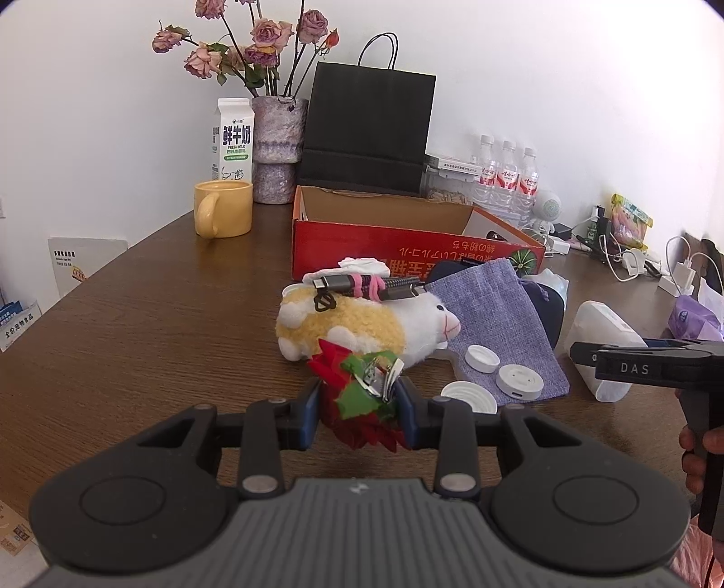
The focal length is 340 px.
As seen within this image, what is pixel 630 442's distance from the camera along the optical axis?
198mm

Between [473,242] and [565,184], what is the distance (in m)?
0.641

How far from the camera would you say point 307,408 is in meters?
0.106

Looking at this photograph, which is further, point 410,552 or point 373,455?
point 373,455

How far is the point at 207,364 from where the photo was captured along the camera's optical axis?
0.786 ft

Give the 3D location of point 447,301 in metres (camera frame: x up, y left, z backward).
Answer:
(0.000, -0.081, -0.304)

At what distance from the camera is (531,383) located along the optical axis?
0.792 feet

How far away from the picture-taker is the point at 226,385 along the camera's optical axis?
0.223m

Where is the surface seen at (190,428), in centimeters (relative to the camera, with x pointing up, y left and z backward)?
(-3.6, 4.9, -8.4)

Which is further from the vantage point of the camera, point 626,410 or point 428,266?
point 428,266

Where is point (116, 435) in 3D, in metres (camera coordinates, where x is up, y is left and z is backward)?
(-0.084, 0.154, -0.161)

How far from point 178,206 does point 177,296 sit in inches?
25.03

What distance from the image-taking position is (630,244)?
790mm

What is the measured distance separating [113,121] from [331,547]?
1111 millimetres

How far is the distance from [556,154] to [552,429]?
3.044ft

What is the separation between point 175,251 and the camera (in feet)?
1.398

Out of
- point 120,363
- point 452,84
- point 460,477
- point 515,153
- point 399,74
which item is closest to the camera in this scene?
point 460,477

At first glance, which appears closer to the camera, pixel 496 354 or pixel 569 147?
pixel 496 354

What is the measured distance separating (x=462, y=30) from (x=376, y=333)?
32.65 inches

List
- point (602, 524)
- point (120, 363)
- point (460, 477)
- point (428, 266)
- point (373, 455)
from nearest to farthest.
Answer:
point (602, 524)
point (460, 477)
point (373, 455)
point (120, 363)
point (428, 266)

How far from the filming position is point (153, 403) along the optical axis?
0.632 ft

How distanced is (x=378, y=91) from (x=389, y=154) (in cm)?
14.4

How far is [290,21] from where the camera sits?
59.1 centimetres
